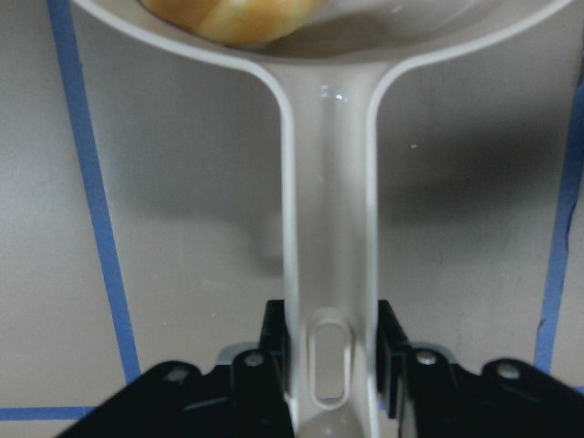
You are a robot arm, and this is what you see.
(1) Which is nearest the camera out of the spot at (71,159) and the spot at (368,131)?
Solution: spot at (368,131)
(2) Looking at this photo, what's the depth of the spot at (458,195) in m?
Solution: 0.213
(3) Length of the straight line joining the spot at (471,146) and the spot at (150,305) in m?
Solution: 0.185
(4) how far the spot at (23,234) from the spot at (368,131)
In m, please.
Solution: 0.187
(5) dist the spot at (458,195) to the spot at (71,159) in m?
Solution: 0.191
